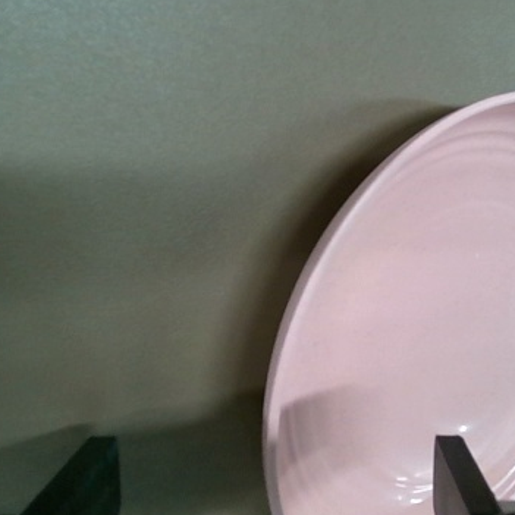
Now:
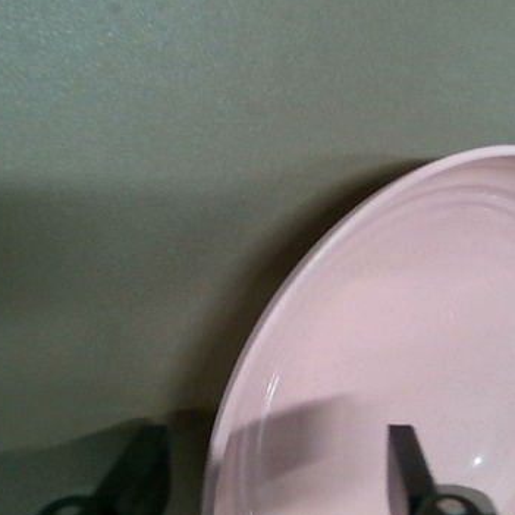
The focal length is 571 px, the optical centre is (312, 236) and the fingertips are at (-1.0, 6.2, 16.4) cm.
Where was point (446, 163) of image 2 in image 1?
[470, 111]
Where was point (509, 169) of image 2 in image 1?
out of view
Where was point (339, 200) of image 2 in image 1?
[365, 154]
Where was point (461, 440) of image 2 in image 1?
[464, 408]
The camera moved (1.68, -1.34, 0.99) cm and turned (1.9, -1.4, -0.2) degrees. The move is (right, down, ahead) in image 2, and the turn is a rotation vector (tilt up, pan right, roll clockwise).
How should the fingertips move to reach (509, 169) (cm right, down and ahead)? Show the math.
Same point in image 1: out of view, so can't triangulate
Depth by eye ≈ 18.6 cm
Right of the camera = (x − centre x) × depth ÷ focal length = (509 − 312) × 18.6 ÷ 571 = 6.4 cm
Down from the camera = (y − centre y) × depth ÷ focal length = (169 − 236) × 18.6 ÷ 571 = -2.2 cm
Offset = (right, down, depth) − fingertips = (6.4, -2.2, 18.6) − (-1.0, 6.2, 16.4) = (7.4, -8.4, 2.2) cm
Is that point where the fingertips would close? no
